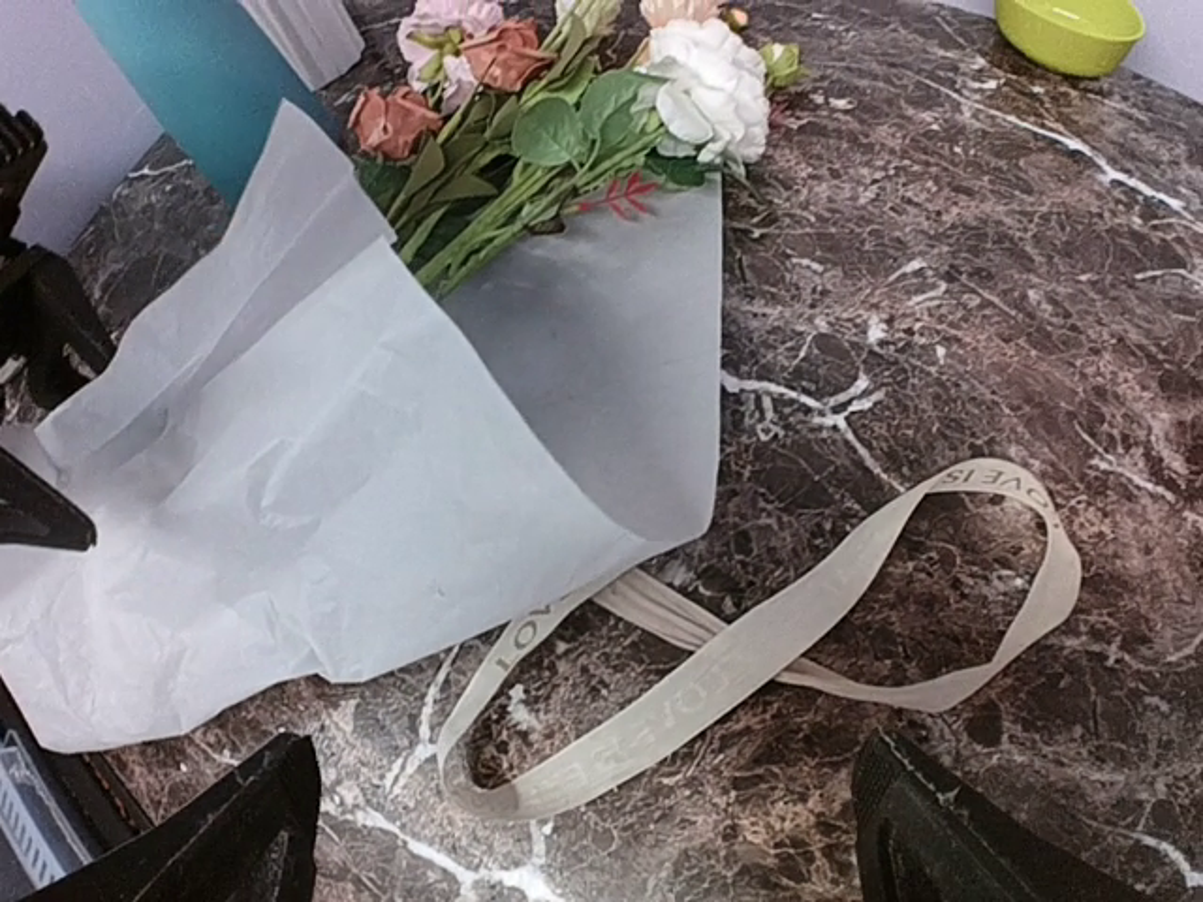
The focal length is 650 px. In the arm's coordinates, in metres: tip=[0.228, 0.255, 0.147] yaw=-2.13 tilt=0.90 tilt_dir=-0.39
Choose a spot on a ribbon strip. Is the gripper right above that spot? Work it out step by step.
Ribbon strip: pixel (749, 653)
Where the gripper would land: (663, 753)
Gap right in the picture ≈ 0.032 m
Gap up in the picture ≈ 0.034 m
Picture right, in the arm's axes = (cos(yaw), sin(yaw)) = (cos(-2.13), sin(-2.13)) = (-0.531, -0.848)
Picture up, in the arm's axes = (-sin(yaw), cos(yaw)) = (0.848, -0.531)
Move = gap right × picture right + gap up × picture up = 0.032 × (-0.531, -0.848) + 0.034 × (0.848, -0.531) = (0.012, -0.045) m
New position = tip + move = (0.228, 0.255) + (0.012, -0.045) = (0.240, 0.210) m
Distance to move = √(0.012² + (-0.045)²) = 0.047 m
Lined up (within 0.02 m)? 0.047 ≥ 0.02, so no
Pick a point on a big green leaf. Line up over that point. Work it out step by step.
Big green leaf: pixel (549, 136)
Where the gripper would land: (663, 753)
Gap right in the picture ≈ -0.032 m
Gap up in the picture ≈ 0.250 m
Picture right, in the arm's axes = (cos(yaw), sin(yaw)) = (cos(-2.13), sin(-2.13)) = (-0.531, -0.848)
Picture up, in the arm's axes = (-sin(yaw), cos(yaw)) = (0.848, -0.531)
Move = gap right × picture right + gap up × picture up = -0.032 × (-0.531, -0.848) + 0.250 × (0.848, -0.531) = (0.229, -0.106) m
New position = tip + move = (0.228, 0.255) + (0.229, -0.106) = (0.457, 0.149) m
Distance to move = √(0.229² + (-0.106)²) = 0.252 m
Lined up before moving (within 0.02 m)? 0.252 ≥ 0.02, so no
